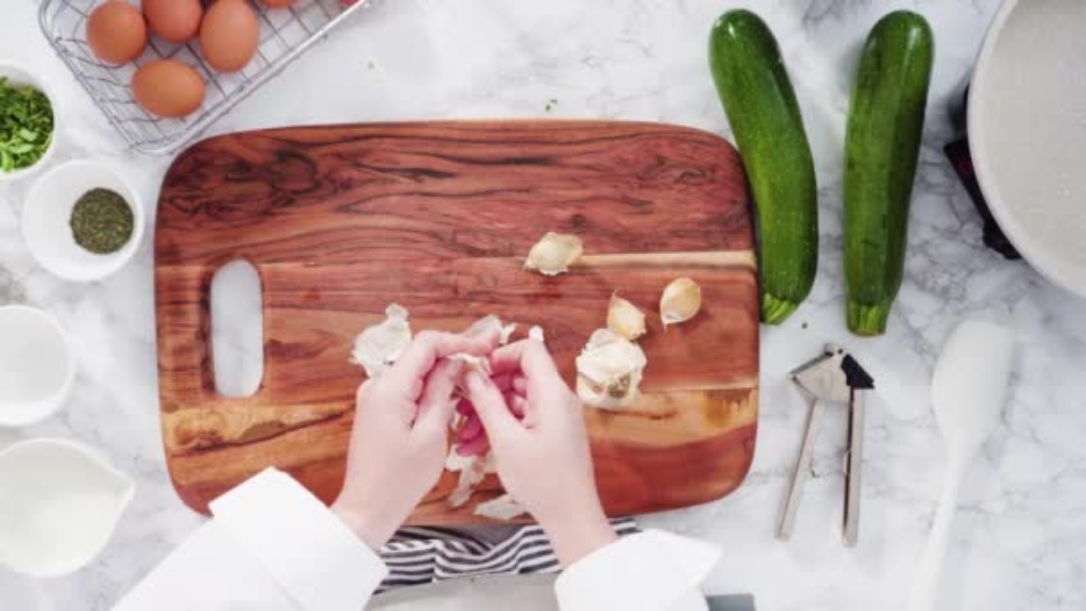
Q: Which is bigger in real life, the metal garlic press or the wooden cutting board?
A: the wooden cutting board
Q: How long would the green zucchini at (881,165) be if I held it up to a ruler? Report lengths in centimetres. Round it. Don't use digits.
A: twenty-four centimetres
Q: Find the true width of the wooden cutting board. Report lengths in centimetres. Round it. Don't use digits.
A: thirty centimetres
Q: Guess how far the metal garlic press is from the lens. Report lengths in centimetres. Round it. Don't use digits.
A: one hundred nineteen centimetres
